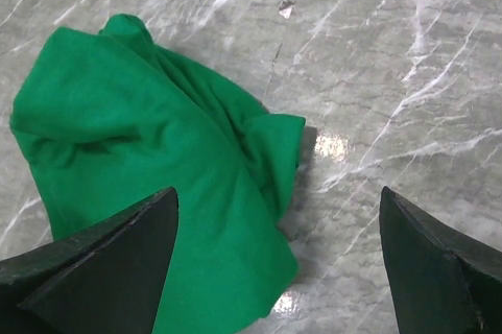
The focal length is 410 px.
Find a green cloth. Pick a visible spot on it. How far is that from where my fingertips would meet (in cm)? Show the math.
Where the fingertips would meet: pixel (276, 200), depth ≈ 14.9 cm
Green cloth: pixel (119, 120), depth ≈ 22.1 cm
Ahead = object depth − fingertip depth = 22.1 − 14.9 = 7.2 cm
Right of the fingertips ≈ -8.7 cm
Down from the fingertips ≈ -3.4 cm
Distance = √(ahead² + right² + down²) = √(7.2² + (-8.7)² + (-3.4)²) = 11.8 cm
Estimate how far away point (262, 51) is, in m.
0.289
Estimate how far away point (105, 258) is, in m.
0.094
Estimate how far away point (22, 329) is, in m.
0.065
